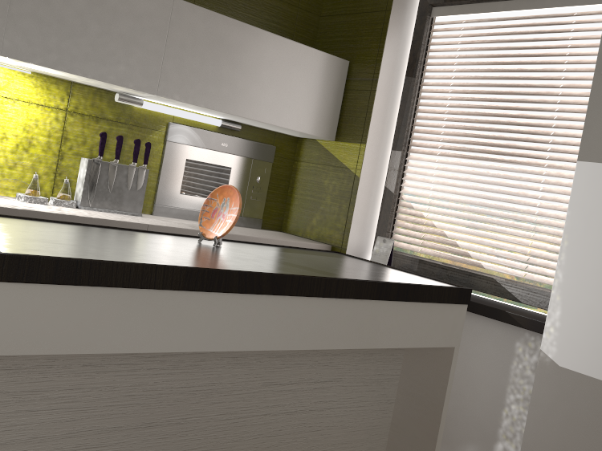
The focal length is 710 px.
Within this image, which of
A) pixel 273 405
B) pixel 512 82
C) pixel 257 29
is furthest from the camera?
pixel 512 82

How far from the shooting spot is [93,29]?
2.90 metres

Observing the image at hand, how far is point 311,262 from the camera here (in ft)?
7.40

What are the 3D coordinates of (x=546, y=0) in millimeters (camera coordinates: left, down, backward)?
(-1093, -1004, -3101)

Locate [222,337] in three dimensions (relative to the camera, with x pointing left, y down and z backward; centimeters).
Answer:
(18, 26, -170)

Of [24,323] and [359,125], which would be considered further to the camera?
[359,125]

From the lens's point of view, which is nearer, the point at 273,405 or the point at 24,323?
the point at 24,323

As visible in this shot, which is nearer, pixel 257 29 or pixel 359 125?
pixel 257 29

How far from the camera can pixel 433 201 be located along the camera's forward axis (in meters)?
3.51

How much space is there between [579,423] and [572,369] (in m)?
0.19

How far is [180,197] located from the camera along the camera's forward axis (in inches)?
143

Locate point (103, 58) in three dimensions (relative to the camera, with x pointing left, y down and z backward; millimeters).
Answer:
(802, -683, -2942)

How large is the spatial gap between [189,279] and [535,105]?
11243 millimetres

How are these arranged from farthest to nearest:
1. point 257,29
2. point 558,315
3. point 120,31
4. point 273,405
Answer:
point 257,29 > point 120,31 > point 558,315 > point 273,405

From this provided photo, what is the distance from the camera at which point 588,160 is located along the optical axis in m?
2.57

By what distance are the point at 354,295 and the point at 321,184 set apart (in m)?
1.95

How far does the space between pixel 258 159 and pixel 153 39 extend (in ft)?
3.33

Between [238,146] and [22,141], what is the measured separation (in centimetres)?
110

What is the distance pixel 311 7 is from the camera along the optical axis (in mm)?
3968

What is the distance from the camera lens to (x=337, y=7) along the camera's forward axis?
12.8 ft

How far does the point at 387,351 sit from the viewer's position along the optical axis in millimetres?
2391

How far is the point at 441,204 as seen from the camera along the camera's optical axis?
11.4 feet

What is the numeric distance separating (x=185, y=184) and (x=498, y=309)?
1.68 m
